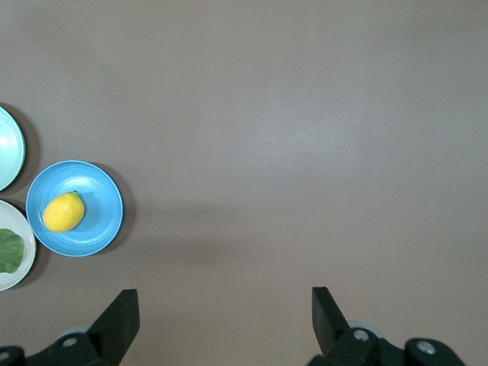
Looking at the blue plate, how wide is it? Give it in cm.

20.1 cm

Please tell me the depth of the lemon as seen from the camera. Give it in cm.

56.9 cm

